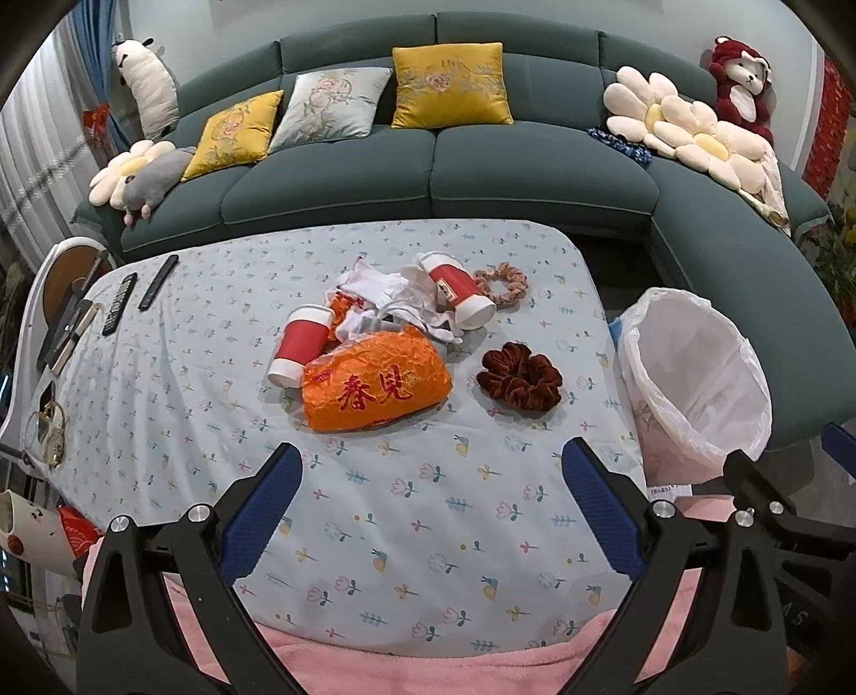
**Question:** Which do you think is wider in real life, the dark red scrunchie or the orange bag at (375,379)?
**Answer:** The orange bag

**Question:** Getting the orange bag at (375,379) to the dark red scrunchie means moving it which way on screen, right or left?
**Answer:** Right

